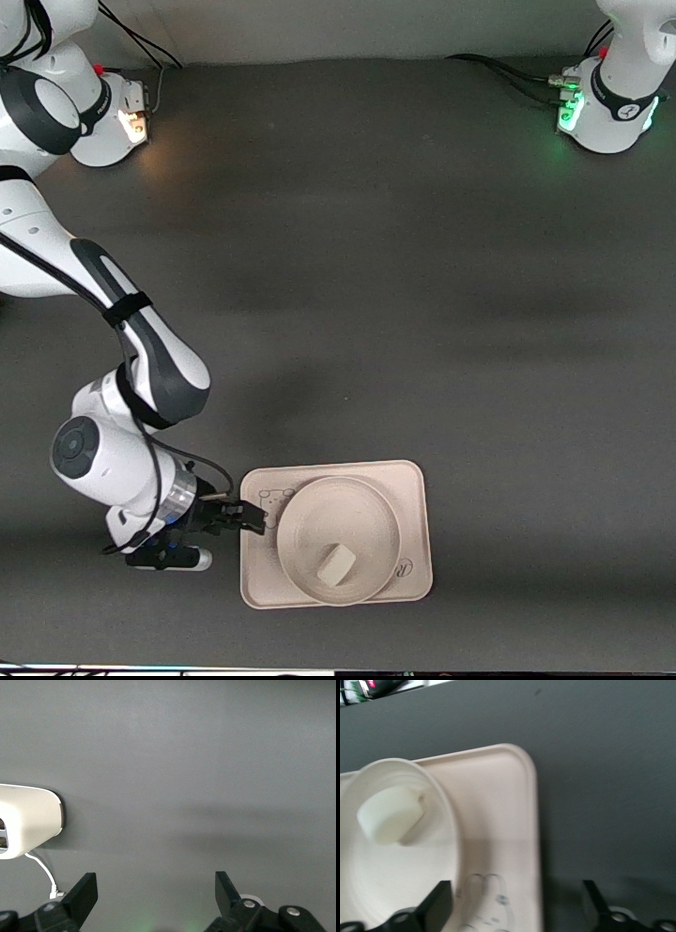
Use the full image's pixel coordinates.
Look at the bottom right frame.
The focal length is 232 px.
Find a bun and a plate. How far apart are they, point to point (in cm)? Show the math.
Bun: pixel (392, 816), depth ≈ 21.1 cm
Plate: pixel (446, 799), depth ≈ 23.0 cm
Difference in the image plane ≈ 4.7 cm
Depth difference = 23.0 − 21.1 = 1.9 cm
Straight-line distance = √(difference in the image plane² + depth difference²) = √(4.7² + 1.9²) = 5.1 cm
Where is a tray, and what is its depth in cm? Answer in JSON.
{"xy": [508, 801], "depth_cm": 21.0}
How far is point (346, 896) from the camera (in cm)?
27.2
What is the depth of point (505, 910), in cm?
20.5
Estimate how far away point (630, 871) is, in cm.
17.5
